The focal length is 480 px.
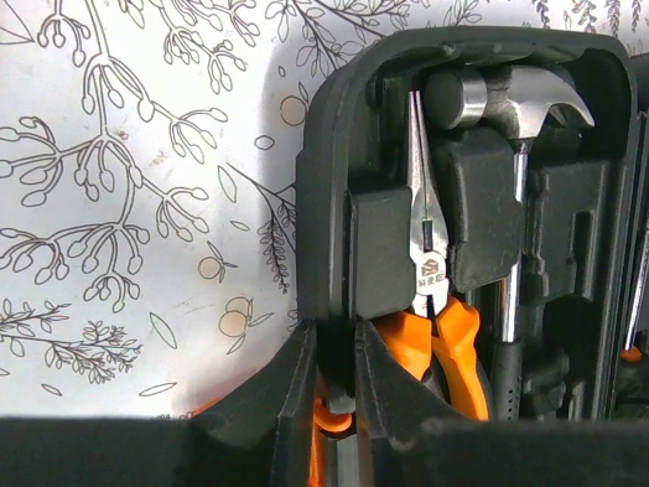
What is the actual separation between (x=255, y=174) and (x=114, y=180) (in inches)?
1.55

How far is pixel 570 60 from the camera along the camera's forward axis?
0.567 feet

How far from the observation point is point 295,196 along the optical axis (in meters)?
0.153

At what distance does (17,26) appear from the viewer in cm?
11.4

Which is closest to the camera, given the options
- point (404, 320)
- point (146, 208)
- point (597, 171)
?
point (146, 208)

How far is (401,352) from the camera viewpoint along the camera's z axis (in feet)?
0.508

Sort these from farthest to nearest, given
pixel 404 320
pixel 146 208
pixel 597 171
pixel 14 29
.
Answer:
pixel 597 171 > pixel 404 320 > pixel 146 208 > pixel 14 29

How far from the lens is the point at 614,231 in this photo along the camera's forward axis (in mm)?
193

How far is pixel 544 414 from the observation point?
0.205 metres

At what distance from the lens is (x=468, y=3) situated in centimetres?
17.7

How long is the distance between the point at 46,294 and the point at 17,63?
0.182 feet

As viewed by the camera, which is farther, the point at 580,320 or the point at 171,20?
the point at 580,320

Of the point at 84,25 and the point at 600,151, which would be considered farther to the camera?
the point at 600,151

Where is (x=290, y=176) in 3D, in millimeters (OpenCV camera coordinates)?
(-11, -21, 154)

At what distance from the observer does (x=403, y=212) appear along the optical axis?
146mm

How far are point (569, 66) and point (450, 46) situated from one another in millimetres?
75

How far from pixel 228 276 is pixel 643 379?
0.225 metres

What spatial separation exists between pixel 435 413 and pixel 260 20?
0.385ft

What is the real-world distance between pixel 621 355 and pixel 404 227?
0.158 m

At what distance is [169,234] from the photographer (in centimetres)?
13.9

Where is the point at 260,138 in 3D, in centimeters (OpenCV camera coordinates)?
(-1.9, -3.1, 14.7)

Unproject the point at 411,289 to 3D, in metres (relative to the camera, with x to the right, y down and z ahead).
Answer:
(0.028, 0.015, 0.153)

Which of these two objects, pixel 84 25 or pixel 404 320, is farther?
pixel 404 320
